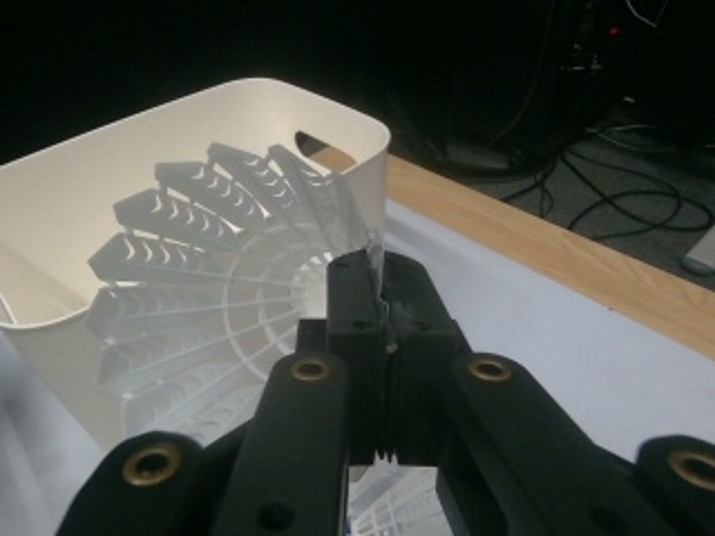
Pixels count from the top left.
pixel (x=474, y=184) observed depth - 65.8 in
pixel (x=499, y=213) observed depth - 20.9 in
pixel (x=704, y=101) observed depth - 56.5 in
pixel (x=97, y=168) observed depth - 14.0 in
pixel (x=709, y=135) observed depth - 58.3 in
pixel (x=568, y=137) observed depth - 70.2 in
